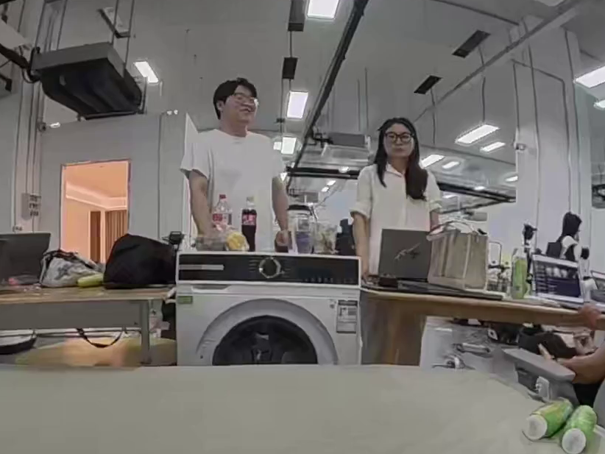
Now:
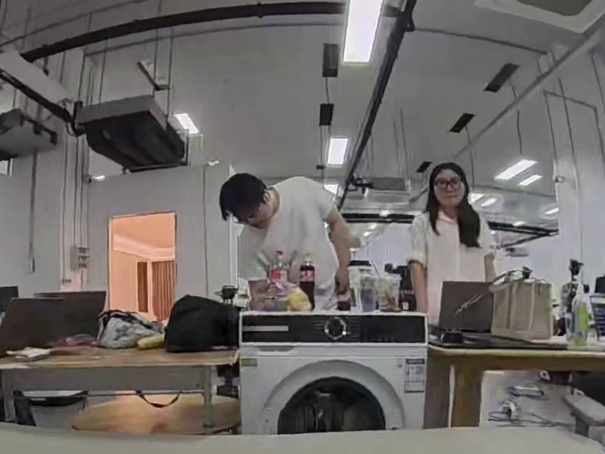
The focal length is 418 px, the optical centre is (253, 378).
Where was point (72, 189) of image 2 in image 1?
[25, 136]
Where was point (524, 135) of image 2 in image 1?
[488, 101]
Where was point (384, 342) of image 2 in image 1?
[317, 283]
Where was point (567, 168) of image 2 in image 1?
[529, 136]
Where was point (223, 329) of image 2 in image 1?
[160, 267]
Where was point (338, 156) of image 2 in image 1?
[297, 110]
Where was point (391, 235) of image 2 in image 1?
[349, 191]
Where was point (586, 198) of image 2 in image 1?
[546, 167]
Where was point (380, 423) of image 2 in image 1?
[313, 362]
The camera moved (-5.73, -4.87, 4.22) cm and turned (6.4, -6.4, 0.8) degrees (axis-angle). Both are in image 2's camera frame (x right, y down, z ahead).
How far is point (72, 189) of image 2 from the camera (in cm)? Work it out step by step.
Same point in image 1: (25, 136)
Lens distortion: too large to triangulate
Depth ≈ 558.5 cm
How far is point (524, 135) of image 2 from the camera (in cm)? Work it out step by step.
Same point in image 1: (488, 101)
Lens distortion: too large to triangulate
Depth ≈ 546.1 cm
